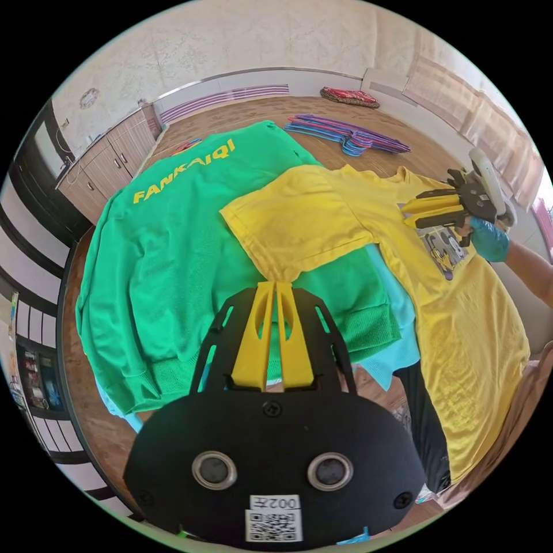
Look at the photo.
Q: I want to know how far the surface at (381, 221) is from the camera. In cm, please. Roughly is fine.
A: 28
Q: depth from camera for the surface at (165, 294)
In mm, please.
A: 212
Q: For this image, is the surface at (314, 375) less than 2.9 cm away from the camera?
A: no
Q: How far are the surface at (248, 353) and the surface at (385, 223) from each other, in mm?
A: 348
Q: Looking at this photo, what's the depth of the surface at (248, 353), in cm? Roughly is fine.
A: 7
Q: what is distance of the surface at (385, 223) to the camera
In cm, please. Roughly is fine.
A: 28
